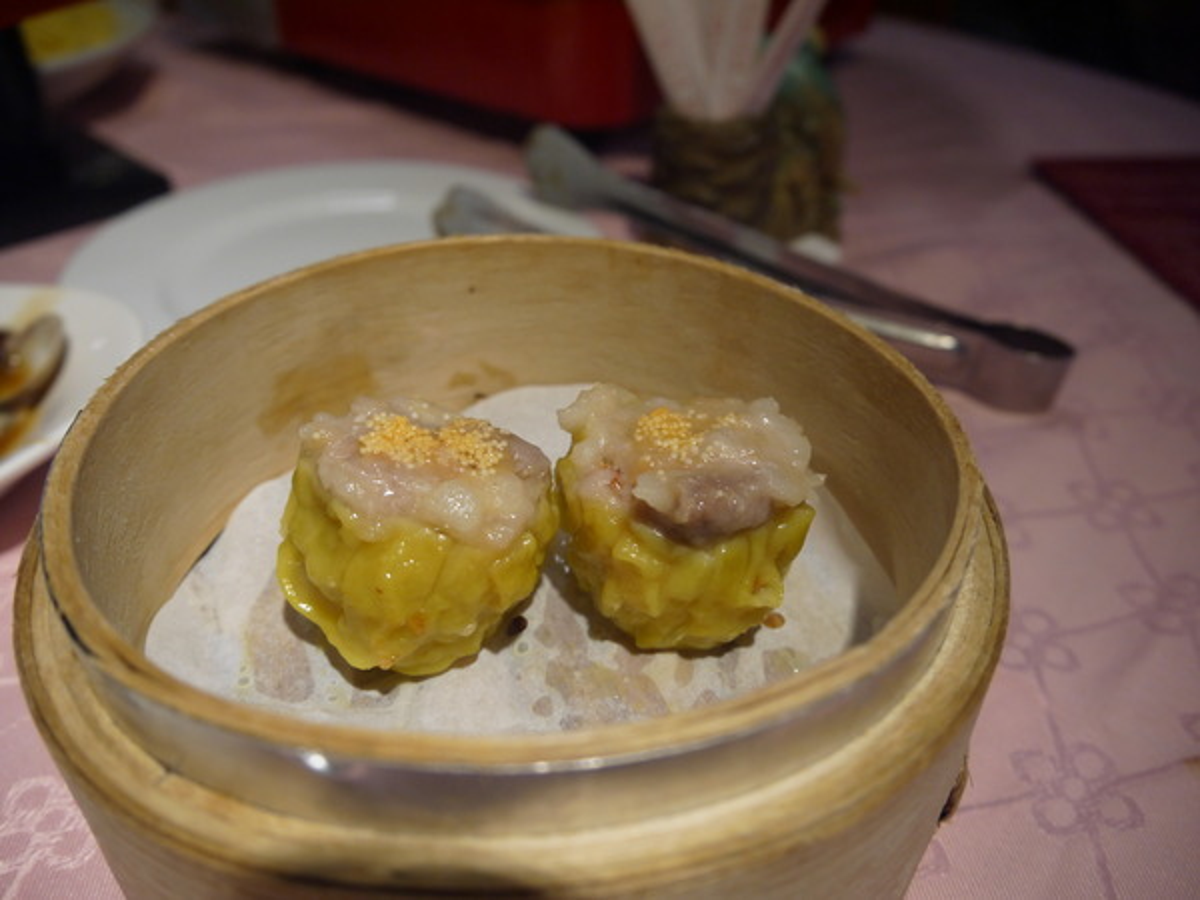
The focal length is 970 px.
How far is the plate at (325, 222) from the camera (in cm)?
34.9
